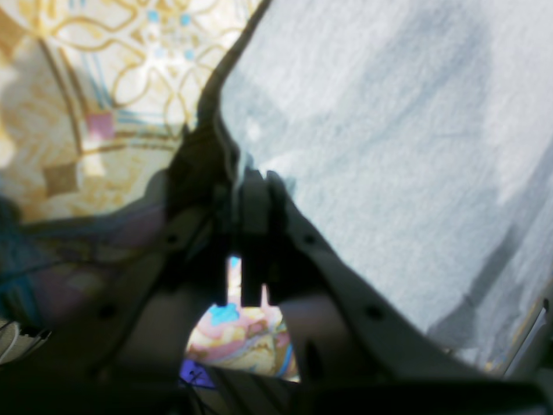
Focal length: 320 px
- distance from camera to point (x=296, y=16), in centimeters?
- approximately 11.8 centimeters
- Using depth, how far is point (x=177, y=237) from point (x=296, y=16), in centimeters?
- approximately 9.2 centimeters
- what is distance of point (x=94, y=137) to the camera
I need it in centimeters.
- approximately 9.6 centimeters
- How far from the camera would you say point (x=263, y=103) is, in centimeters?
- approximately 12.1 centimeters
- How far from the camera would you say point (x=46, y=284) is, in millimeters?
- approximately 96 millimeters
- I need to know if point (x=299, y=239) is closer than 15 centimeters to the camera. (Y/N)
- Y
